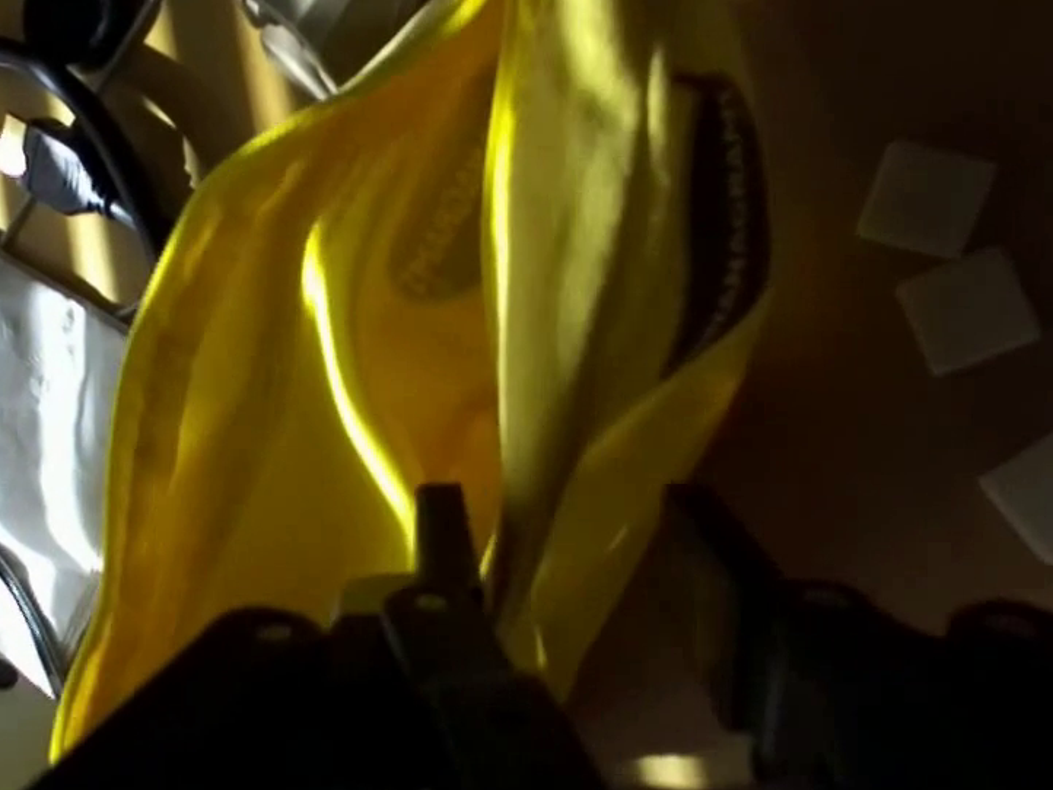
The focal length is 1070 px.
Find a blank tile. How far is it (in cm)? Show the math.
Location: (967, 302)
Edge pixels: (950, 265), (988, 359)
Apparent size = √((988 - 950)² + (359 - 265)²) = 101 px
True size ≈ 1.8 cm
Distance = focal length · true size / apparent size = 1070 · 1.8 / 101 = 19.1 cm
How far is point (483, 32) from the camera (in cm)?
18.0
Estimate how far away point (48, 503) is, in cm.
27.9
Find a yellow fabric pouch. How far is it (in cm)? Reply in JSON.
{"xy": [455, 309], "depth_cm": 17.7}
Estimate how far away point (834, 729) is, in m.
0.096
